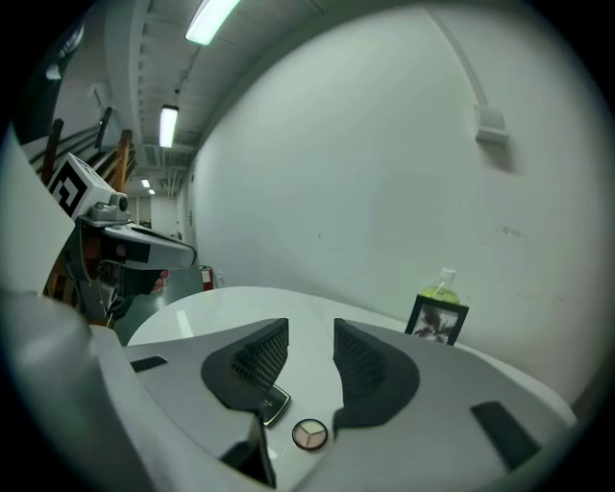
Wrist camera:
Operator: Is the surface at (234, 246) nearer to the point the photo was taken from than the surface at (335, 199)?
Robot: no
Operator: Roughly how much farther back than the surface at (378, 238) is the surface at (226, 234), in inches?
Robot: 29.3 inches
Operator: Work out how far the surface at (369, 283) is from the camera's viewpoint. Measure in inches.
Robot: 17.7 inches
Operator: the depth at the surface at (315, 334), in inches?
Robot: 13.5 inches
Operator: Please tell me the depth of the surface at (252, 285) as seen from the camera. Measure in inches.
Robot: 37.0 inches
